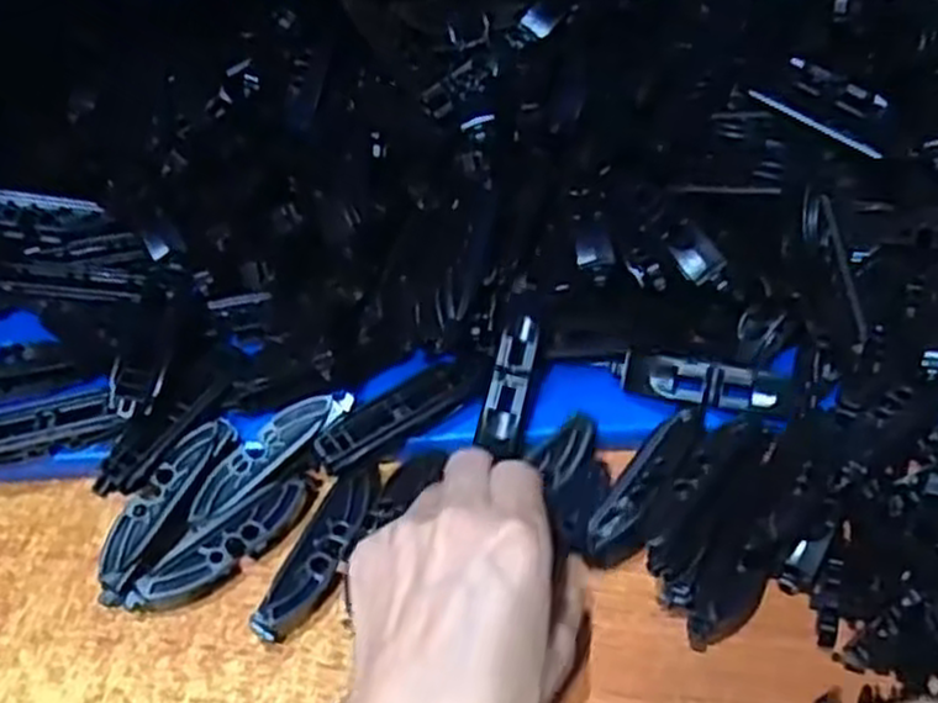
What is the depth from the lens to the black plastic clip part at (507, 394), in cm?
38.2
